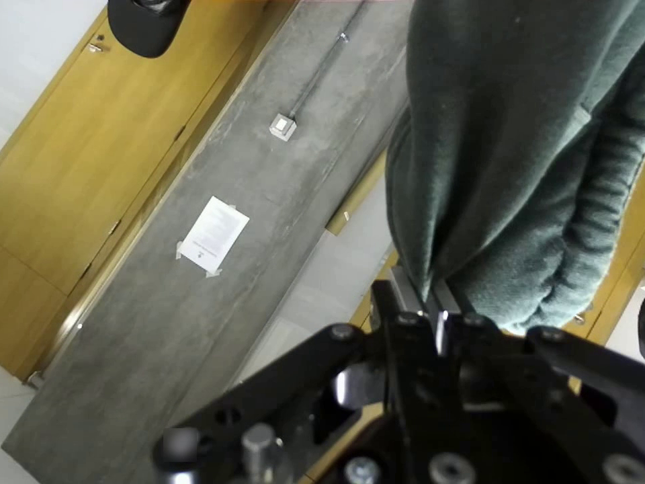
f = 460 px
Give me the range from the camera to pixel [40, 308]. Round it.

around 2.6m

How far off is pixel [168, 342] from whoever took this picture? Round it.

around 2.0m

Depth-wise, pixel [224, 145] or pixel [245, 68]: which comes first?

pixel [224, 145]

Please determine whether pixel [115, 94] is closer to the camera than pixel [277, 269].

no

